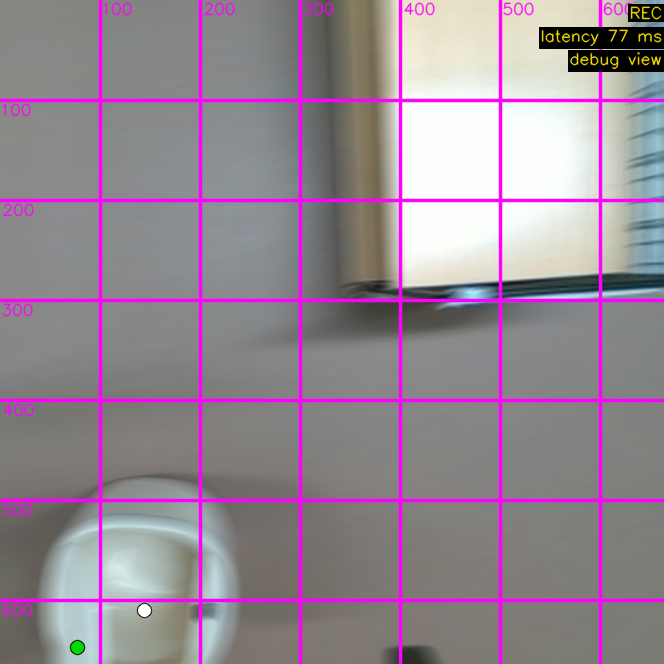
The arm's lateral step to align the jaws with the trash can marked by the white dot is 6.8 cm left.
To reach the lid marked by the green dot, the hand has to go left.
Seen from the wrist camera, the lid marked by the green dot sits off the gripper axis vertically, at 16.5 cm down.
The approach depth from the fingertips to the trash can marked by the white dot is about 40.9 cm.
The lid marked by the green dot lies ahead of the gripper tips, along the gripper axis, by 32.5 cm.
